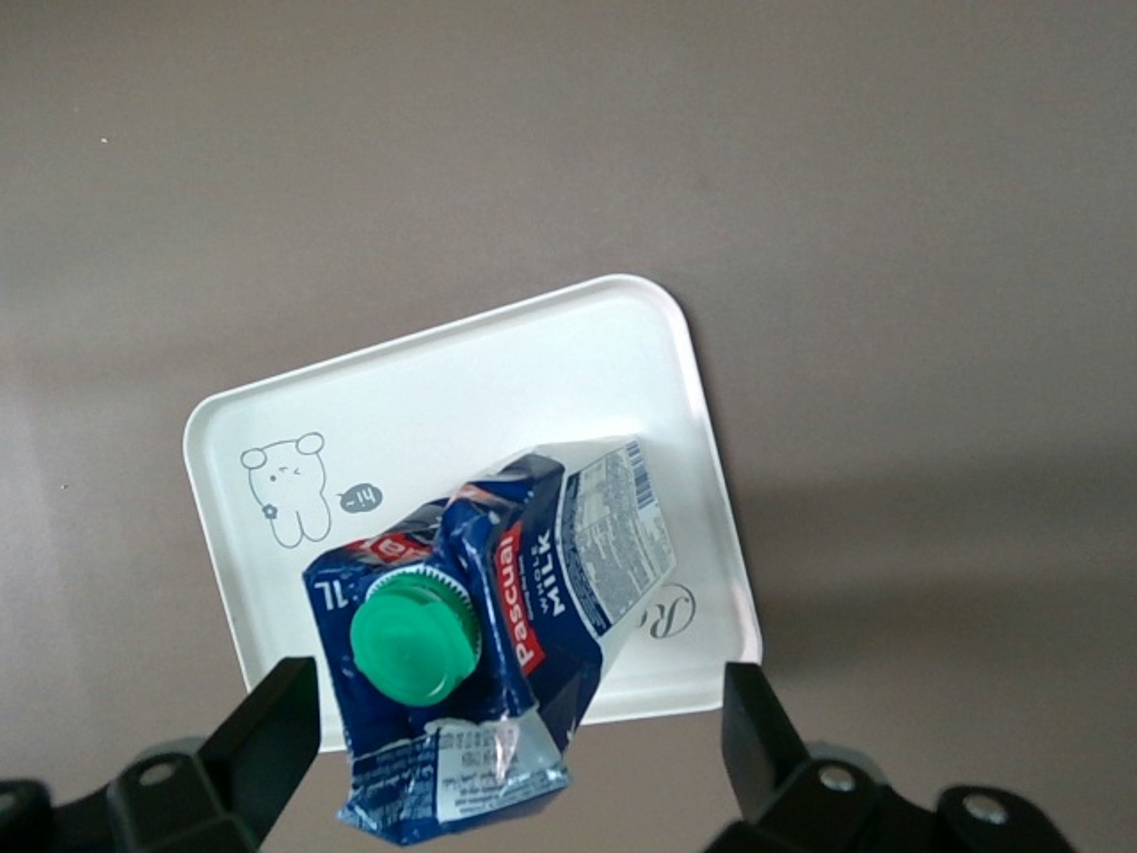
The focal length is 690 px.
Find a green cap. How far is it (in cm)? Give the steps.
Position in the image: (416, 640)
Edge pixels: (372, 681), (461, 591)
Apparent size = √((461 − 372)² + (681 − 591)²) = 127 px
Real size ≈ 3.2 cm
Depth = focal length × real size ÷ apparent size = 690 × 3.2 ÷ 127 = 17.4 cm
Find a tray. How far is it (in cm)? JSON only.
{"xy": [368, 434], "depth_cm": 39.0}
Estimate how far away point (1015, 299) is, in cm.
29.9
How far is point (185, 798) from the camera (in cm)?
10.2
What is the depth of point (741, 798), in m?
0.132
